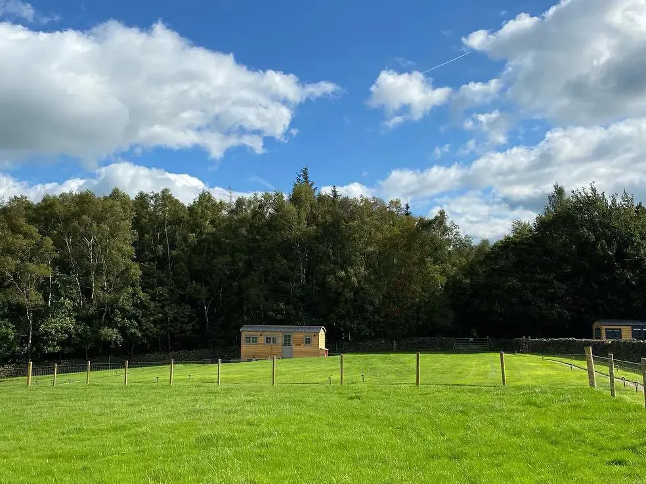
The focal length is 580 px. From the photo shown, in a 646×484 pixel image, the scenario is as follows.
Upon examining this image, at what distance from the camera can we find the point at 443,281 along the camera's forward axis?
176 feet

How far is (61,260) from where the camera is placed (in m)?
52.4

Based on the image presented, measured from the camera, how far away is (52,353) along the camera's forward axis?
51.9m

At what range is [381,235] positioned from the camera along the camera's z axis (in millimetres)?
57295

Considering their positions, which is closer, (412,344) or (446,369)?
(446,369)

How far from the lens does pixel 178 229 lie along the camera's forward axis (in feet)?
198

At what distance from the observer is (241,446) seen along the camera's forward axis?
34.9 ft

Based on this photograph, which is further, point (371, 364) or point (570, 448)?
point (371, 364)

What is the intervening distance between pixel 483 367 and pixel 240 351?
24.5m

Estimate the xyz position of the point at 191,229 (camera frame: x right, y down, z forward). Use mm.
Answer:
(-14051, -1285, 61109)

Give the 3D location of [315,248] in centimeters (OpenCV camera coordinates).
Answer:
(-78, 67, 5676)

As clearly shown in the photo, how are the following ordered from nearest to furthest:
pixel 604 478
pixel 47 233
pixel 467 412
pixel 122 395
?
pixel 604 478 → pixel 467 412 → pixel 122 395 → pixel 47 233

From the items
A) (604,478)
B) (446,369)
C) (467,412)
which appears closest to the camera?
(604,478)

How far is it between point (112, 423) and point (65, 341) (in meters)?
42.0

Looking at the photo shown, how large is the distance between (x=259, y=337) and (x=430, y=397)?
33.6 meters

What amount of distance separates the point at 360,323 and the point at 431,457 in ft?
151

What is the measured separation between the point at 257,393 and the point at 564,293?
136ft

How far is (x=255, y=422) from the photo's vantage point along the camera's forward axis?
12.9 m

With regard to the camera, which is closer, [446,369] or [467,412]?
[467,412]

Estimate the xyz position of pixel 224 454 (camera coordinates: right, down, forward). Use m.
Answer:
(-1.70, 3.66, 10.08)

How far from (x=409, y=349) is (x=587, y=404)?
3988cm

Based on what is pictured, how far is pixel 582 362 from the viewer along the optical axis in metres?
32.7

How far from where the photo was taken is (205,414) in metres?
14.3
